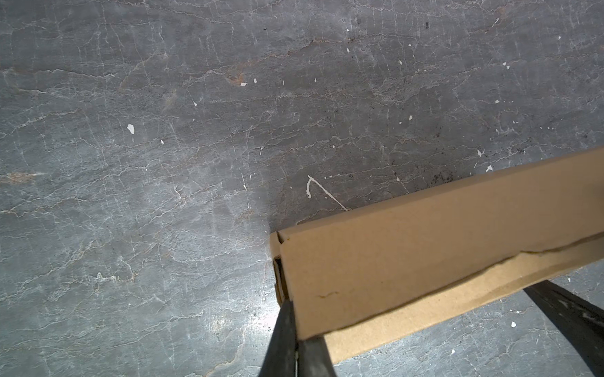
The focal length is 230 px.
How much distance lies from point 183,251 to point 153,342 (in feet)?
0.307

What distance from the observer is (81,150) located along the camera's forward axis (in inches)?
9.29

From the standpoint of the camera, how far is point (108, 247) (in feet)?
0.785

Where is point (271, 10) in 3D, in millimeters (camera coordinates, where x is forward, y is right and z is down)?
(273, -37, -201)

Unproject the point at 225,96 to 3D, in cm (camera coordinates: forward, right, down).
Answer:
(26.2, -8.9, -9.9)

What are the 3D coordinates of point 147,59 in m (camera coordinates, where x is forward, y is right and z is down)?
(0.248, -0.171, -0.133)

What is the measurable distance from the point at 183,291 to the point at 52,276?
0.127 meters

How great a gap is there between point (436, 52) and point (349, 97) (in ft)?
0.462

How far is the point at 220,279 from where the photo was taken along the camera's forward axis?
10.15 inches

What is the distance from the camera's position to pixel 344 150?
0.937 ft

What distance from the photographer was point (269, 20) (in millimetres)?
272

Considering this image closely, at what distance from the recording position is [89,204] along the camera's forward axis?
23.7 cm

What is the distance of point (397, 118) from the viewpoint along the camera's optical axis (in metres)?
0.299

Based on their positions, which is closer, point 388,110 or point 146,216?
point 146,216

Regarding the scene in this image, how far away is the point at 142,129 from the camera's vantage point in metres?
0.246

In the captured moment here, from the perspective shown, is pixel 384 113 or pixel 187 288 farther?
pixel 384 113

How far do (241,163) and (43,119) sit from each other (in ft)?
0.666

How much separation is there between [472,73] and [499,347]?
0.352 m

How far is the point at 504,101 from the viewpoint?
1.081 ft

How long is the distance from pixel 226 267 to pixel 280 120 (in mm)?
169

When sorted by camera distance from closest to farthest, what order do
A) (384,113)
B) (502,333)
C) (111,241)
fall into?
(111,241), (384,113), (502,333)

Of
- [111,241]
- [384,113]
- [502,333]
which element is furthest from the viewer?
[502,333]

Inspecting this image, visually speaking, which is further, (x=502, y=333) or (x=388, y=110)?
(x=502, y=333)
